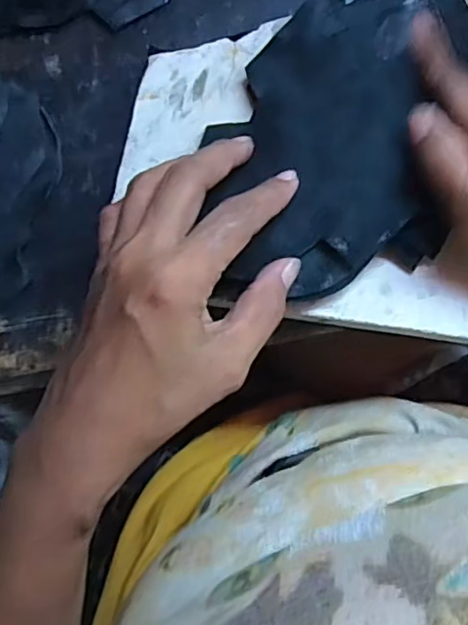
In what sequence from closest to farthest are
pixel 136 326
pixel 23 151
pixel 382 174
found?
pixel 136 326
pixel 382 174
pixel 23 151

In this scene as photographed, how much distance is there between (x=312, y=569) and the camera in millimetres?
216

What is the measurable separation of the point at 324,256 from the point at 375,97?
82 mm

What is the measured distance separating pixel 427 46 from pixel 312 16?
0.200 ft

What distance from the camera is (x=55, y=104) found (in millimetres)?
337

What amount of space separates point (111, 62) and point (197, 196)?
144 mm

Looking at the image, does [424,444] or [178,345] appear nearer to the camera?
[178,345]

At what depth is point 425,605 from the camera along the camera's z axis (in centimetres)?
17.4

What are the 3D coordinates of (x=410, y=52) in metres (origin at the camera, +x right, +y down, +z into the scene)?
(0.088, -0.130, 0.272)

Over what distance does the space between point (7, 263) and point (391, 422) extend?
0.225 metres

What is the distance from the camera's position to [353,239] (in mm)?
270

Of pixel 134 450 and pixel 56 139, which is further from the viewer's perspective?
pixel 56 139

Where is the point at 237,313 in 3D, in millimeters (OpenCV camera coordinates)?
(2, 0, 254)

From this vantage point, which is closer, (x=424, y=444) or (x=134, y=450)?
(x=134, y=450)

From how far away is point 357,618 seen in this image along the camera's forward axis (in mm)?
180

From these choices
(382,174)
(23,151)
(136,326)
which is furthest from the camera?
(23,151)

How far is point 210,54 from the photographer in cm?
31.3

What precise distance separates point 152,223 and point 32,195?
0.380ft

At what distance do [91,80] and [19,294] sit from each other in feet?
0.424

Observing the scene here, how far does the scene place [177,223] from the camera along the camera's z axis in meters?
0.245

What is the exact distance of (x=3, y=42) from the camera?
340 millimetres

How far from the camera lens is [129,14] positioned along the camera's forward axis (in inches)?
13.28

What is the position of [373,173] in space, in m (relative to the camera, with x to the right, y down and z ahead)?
(0.067, -0.066, 0.269)
